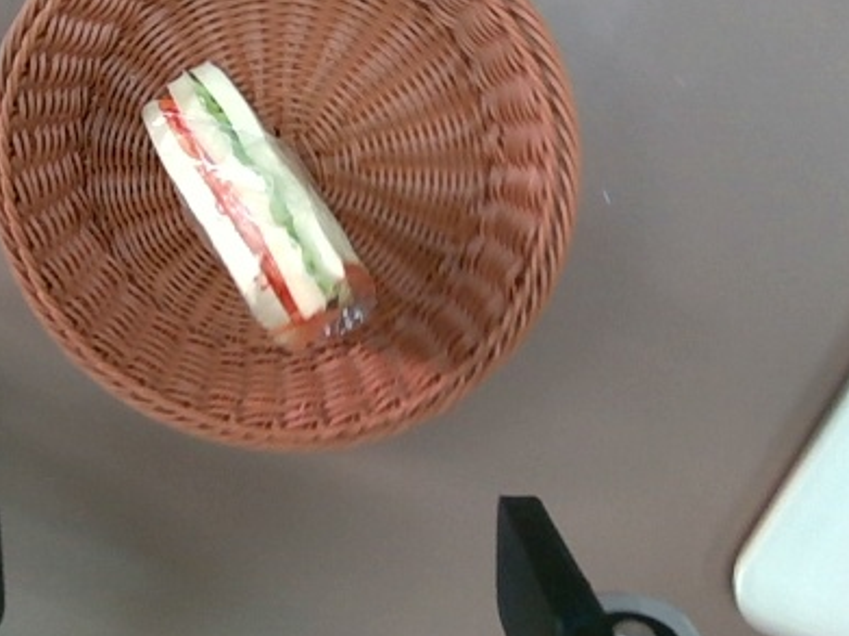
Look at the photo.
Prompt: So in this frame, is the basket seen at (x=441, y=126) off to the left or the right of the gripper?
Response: right

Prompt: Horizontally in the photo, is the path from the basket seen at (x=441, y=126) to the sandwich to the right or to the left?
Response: left

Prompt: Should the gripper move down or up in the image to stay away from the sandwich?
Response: down

